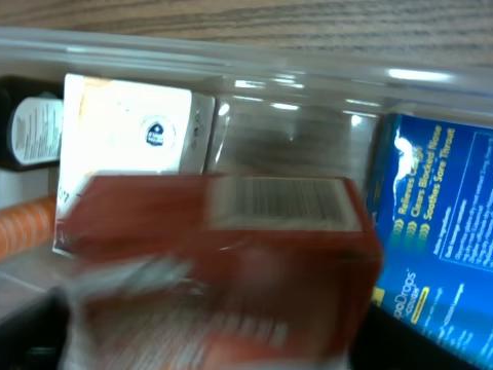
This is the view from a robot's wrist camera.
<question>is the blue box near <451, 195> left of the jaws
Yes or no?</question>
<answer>No.</answer>
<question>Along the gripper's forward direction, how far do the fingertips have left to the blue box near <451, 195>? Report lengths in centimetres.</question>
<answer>About 5.0 centimetres.</answer>
